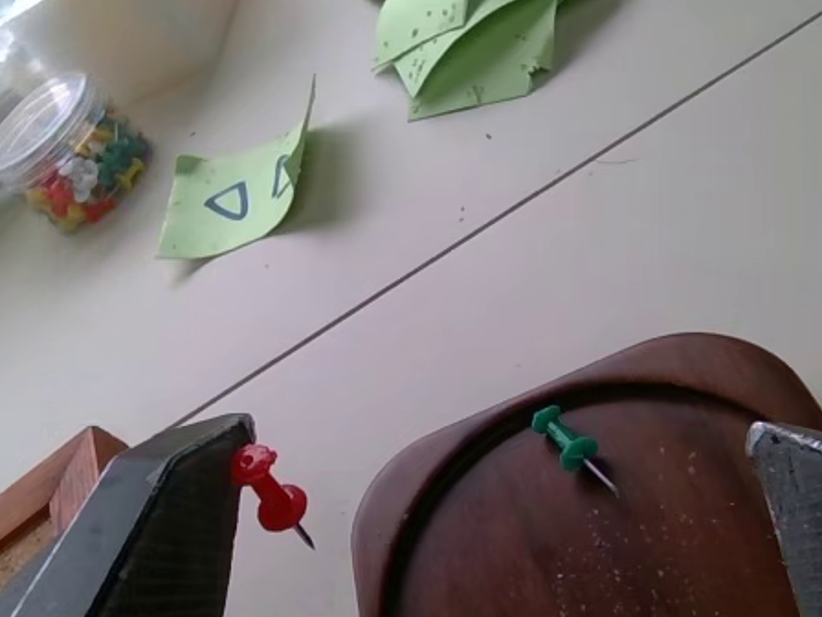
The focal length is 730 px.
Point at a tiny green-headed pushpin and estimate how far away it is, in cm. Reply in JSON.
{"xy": [578, 450], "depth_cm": 15.3}
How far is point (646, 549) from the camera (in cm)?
14.2
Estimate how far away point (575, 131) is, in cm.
22.2
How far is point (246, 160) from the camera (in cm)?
29.9
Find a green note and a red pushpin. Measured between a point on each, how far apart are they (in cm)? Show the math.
Green note: at (492, 65), depth ~ 25.8 cm
Red pushpin: at (255, 478), depth ~ 9.7 cm
Offset in the image plane ~ 14.1 cm
Depth offset = 25.8 - 9.7 = 16.1 cm
Straight-line distance = sqrt(offset in the image plane**2 + depth offset**2) = sqrt(14.1**2 + 16.1**2) = 21.4 cm
